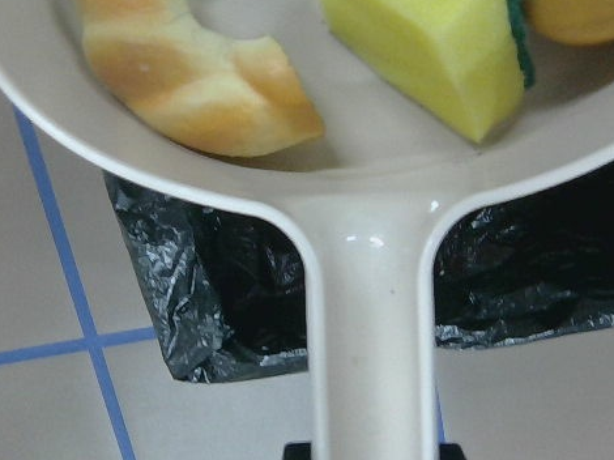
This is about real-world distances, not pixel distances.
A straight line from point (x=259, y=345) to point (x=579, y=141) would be 0.185 m long.
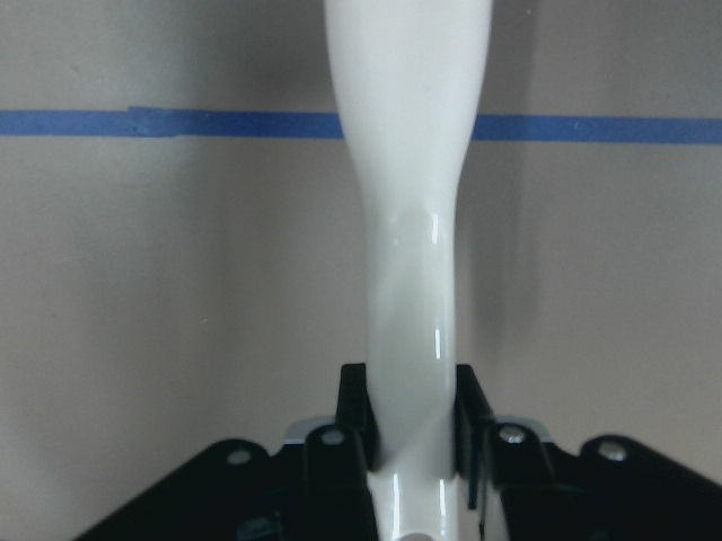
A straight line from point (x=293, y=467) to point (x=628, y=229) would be 0.179 m long.
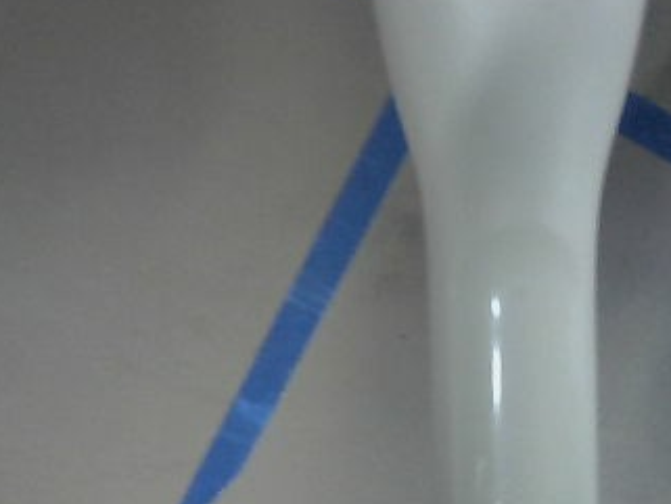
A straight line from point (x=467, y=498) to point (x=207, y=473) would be 0.121 m long.
